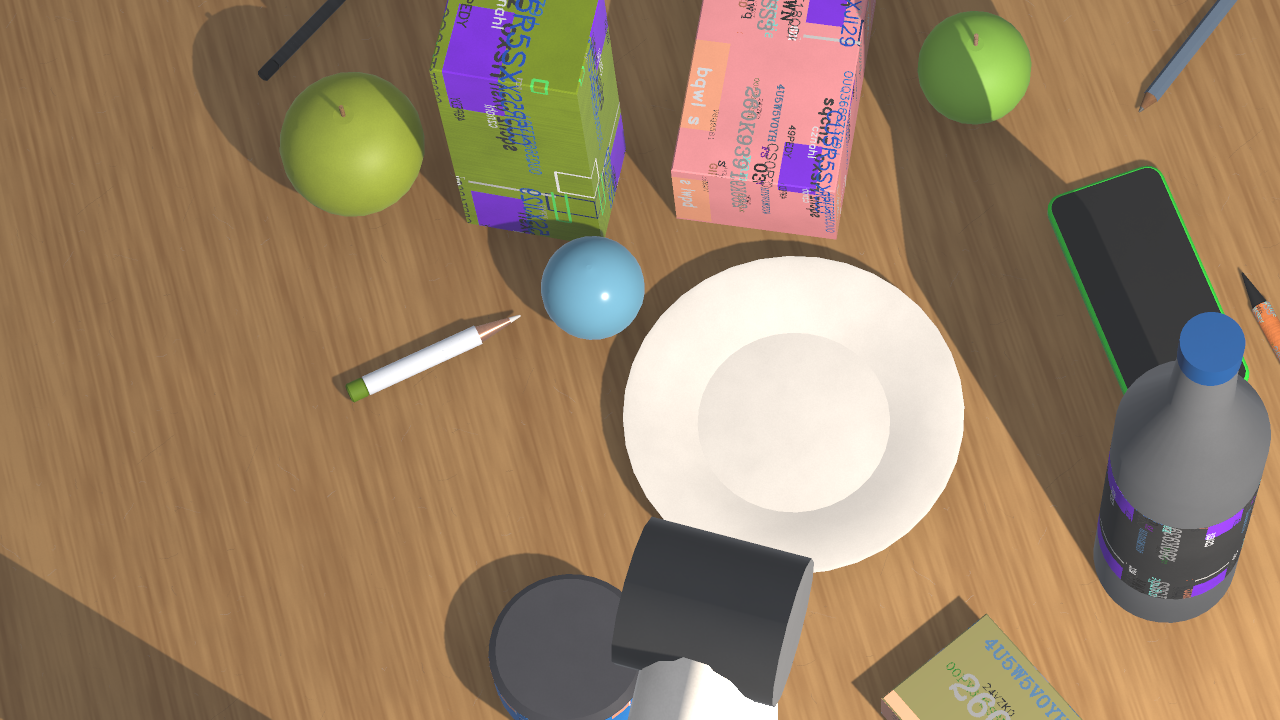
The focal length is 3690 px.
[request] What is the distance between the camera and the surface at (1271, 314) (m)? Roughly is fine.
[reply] about 2.0 m
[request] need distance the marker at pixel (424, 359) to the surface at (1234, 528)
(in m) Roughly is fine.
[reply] about 0.5 m
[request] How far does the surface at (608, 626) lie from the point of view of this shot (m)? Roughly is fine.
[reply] about 1.9 m
